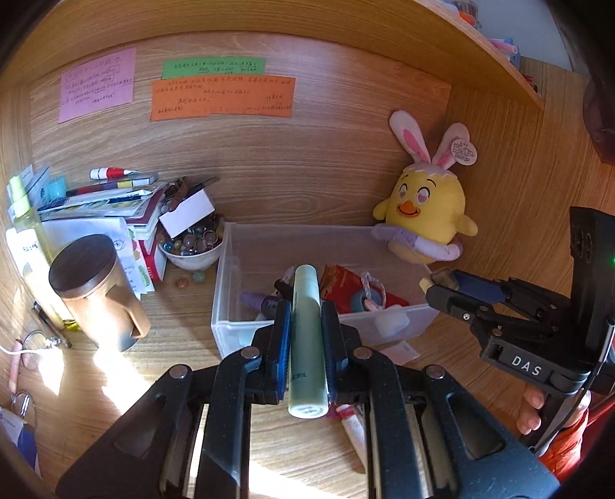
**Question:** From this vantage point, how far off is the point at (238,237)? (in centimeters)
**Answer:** About 31.4 cm.

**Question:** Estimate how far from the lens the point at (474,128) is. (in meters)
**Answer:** Maybe 0.315 m.

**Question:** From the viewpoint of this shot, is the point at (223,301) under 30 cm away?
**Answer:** yes

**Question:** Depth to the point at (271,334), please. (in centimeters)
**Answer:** That's 9.2 cm.

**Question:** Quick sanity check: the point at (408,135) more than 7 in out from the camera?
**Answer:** yes

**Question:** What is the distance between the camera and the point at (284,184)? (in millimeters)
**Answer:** 381 mm or so.

